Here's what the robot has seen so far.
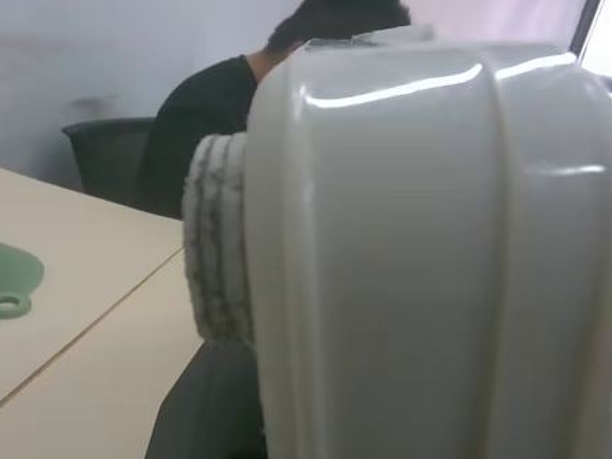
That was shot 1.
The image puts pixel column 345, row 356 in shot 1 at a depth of 5.5 cm.
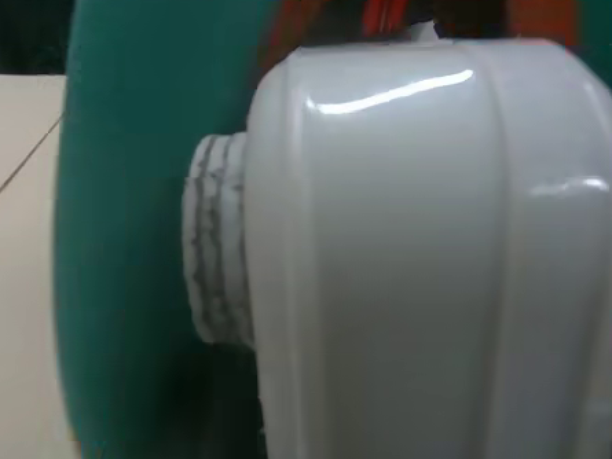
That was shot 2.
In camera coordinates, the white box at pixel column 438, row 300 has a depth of 5.2 cm.
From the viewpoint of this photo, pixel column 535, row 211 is 5.1 cm away.
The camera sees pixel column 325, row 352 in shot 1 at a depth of 5.5 cm.
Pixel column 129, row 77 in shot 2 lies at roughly 6.1 cm from the camera.
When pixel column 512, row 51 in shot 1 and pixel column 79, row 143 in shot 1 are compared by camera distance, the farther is pixel column 79, row 143 in shot 1.
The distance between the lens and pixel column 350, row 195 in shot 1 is 5.4 cm.
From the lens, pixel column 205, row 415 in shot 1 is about 6.3 cm away.
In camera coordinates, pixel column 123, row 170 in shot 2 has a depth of 6.2 cm.
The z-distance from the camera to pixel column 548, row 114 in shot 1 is 5.7 cm.
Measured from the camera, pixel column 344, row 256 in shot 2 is 5.2 cm away.
